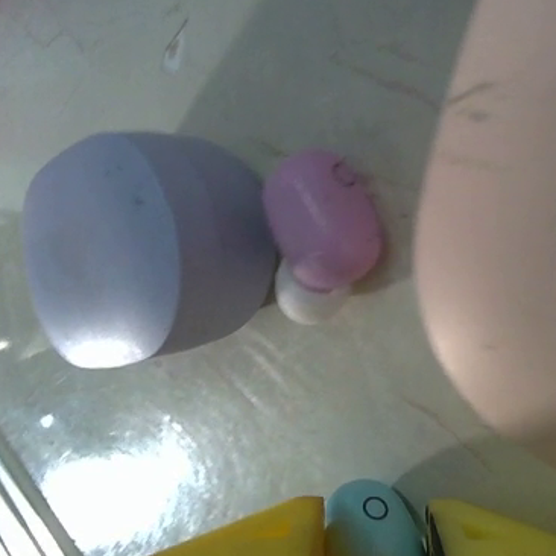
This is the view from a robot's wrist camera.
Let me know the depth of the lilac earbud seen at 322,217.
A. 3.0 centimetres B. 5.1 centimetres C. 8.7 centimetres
C.
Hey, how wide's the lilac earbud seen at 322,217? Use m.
0.016 metres.
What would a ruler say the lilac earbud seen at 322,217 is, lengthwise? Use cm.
2.5 centimetres.
